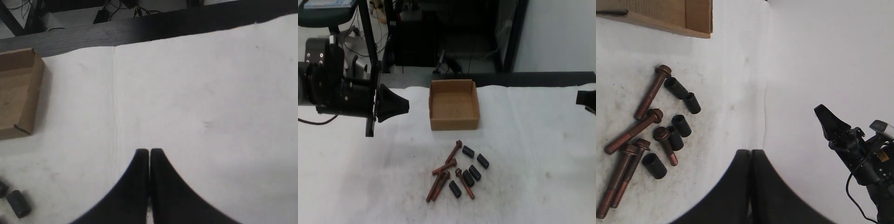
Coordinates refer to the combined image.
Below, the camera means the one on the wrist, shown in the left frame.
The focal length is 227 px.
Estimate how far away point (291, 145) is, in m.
0.30
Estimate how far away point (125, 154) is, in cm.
32.9
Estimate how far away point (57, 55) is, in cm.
45.0
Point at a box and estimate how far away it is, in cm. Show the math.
Pixel: (18, 93)
Edges: (22, 48), (22, 137)
Apparent span = 137 - 48 = 89 px
Real span ≈ 15.8 cm
Depth = focal length × real span / apparent span = 227 × 15.8 / 89 = 40.3 cm
